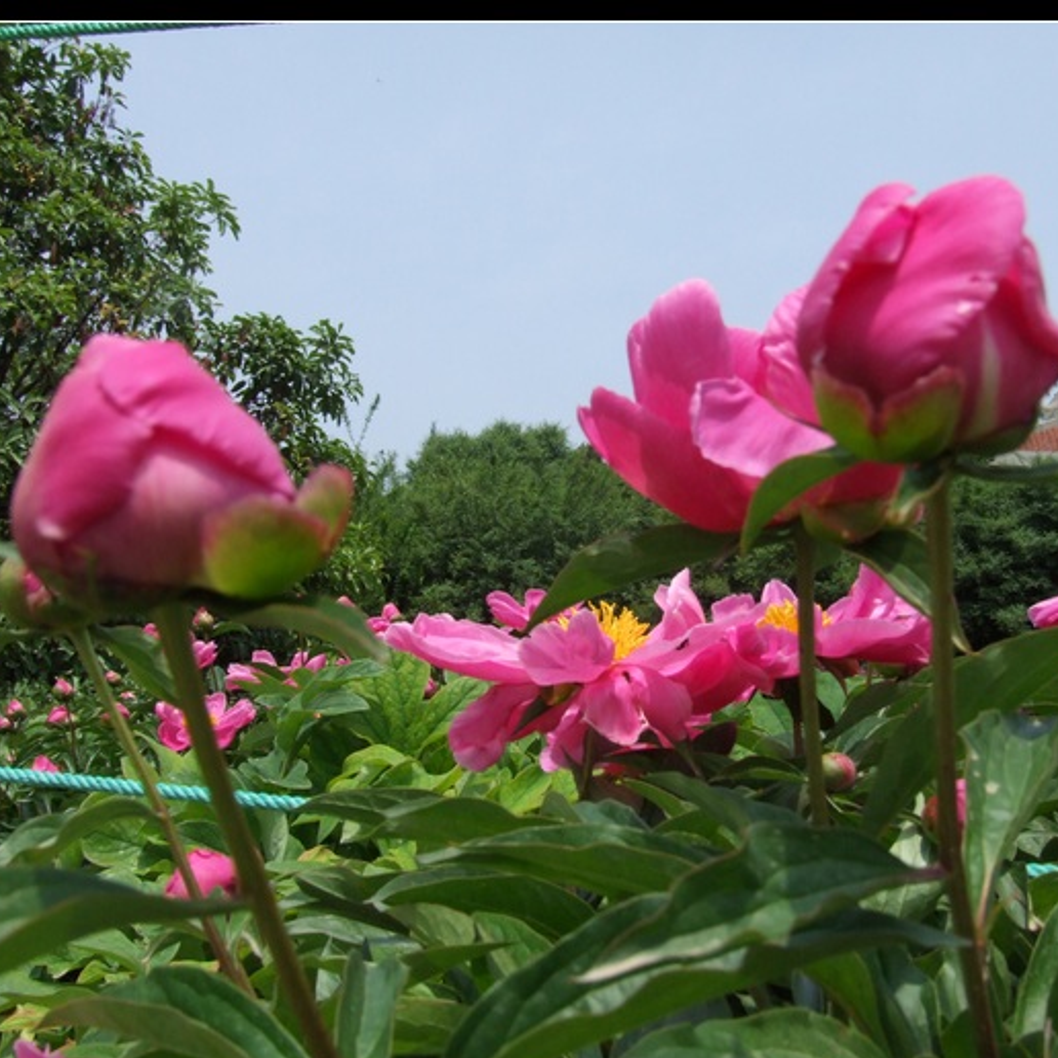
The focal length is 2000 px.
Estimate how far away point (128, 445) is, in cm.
48.7
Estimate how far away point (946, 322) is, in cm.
49.4
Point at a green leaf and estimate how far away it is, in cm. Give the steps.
Position in the image: (628, 1001)
Endpoints: (448, 1046), (944, 936)
Span in the image = √((944 − 448)² + (1046 − 936)²) = 508 px
Actual span ≈ 12.7 cm
Depth = focal length × actual span ÷ span in the image = 2000 × 12.7 ÷ 508 = 50.0 cm
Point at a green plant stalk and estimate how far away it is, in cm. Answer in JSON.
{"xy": [950, 776], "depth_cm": 52.3}
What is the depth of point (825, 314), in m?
0.51
